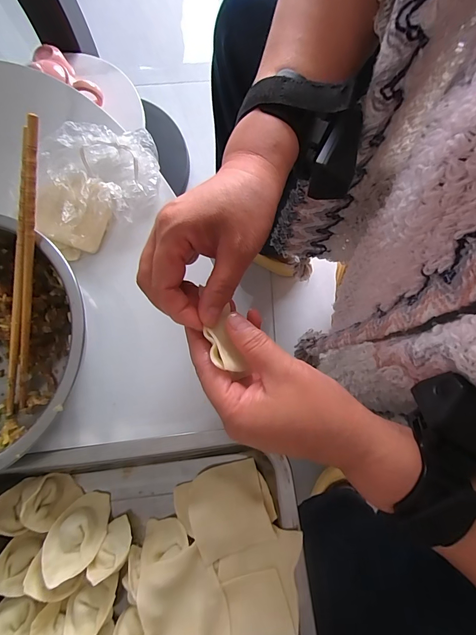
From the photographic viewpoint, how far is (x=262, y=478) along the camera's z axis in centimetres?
27.1

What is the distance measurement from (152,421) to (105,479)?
0.061 m

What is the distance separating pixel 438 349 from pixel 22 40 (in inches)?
28.42

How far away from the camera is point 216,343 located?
216 millimetres

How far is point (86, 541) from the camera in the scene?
265mm

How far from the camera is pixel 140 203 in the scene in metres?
0.319

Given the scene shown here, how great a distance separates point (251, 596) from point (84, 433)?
0.180m

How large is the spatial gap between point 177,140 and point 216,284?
2.107 feet

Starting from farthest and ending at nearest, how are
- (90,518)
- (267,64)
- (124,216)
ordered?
(124,216) → (90,518) → (267,64)

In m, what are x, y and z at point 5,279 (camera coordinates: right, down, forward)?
(-0.210, -0.034, 0.299)

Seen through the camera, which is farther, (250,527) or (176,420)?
(176,420)

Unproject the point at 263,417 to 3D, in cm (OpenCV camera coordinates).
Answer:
(1.4, 5.7, 19.4)

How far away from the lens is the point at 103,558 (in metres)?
0.261

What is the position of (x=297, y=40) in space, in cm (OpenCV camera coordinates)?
(4.1, -19.2, 23.0)

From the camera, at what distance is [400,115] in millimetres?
262

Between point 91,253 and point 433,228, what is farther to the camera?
point 91,253

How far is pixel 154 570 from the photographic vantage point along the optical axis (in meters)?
0.249

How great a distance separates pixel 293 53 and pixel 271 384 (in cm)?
22.5

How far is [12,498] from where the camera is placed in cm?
27.4

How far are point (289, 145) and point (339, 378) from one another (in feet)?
0.820

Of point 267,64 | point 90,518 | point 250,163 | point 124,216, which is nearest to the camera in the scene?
point 250,163

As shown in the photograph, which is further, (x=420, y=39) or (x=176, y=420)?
(x=176, y=420)

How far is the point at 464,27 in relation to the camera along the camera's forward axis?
0.705 feet
